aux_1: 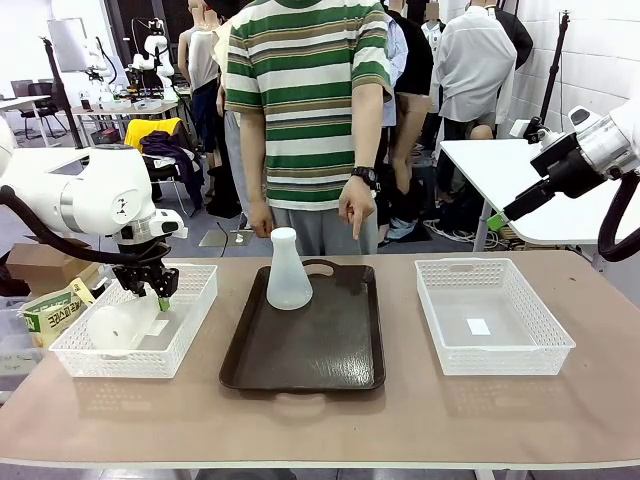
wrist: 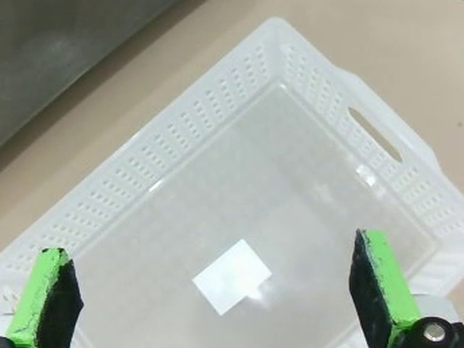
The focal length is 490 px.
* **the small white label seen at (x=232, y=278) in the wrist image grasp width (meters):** 0.051
